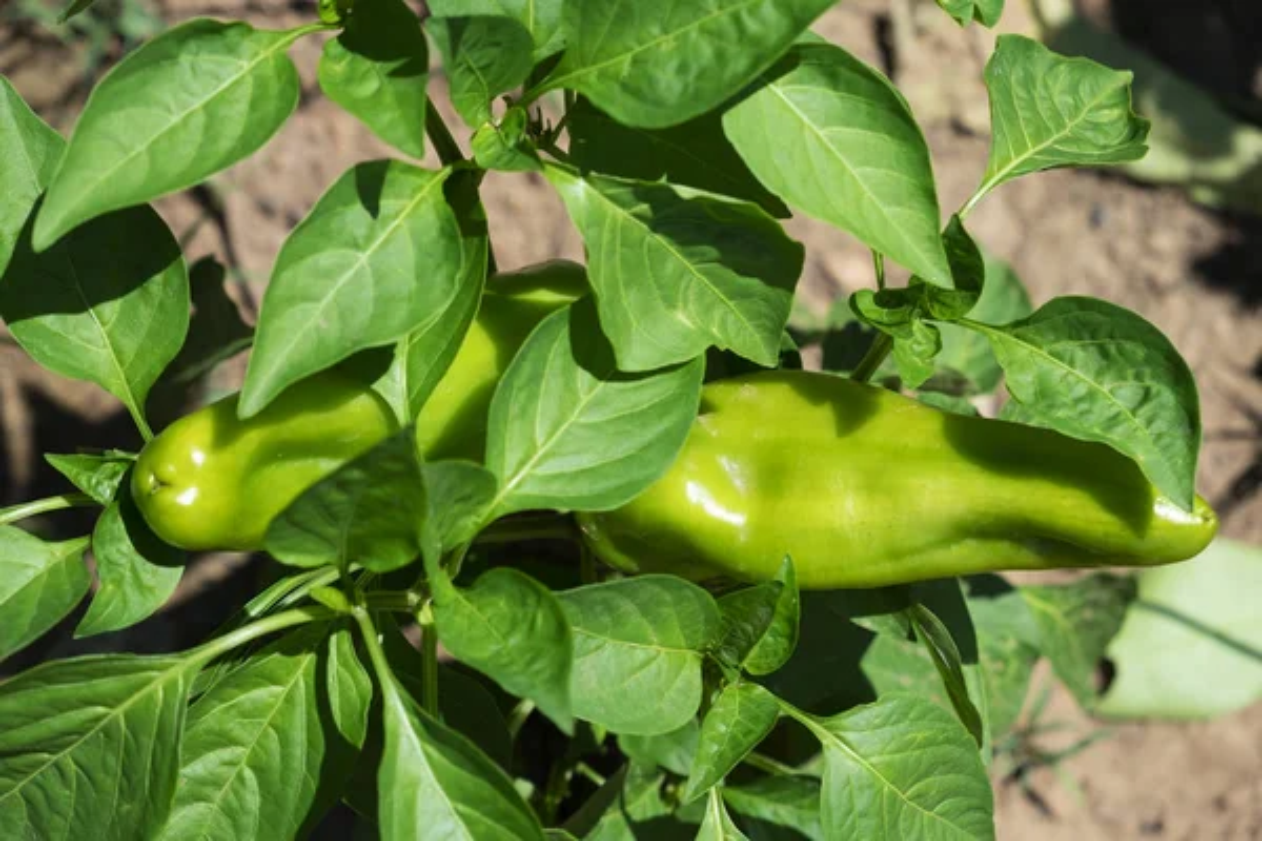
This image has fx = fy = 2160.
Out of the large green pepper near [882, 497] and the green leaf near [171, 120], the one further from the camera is the large green pepper.
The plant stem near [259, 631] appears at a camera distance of 50.7cm.
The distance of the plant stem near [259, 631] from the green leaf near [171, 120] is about 12.3cm.
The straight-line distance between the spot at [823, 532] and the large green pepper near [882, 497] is 1.8cm.
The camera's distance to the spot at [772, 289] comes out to 50.2cm.
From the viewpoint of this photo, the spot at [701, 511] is 55.1cm away.
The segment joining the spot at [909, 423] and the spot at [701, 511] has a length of 5.7cm.
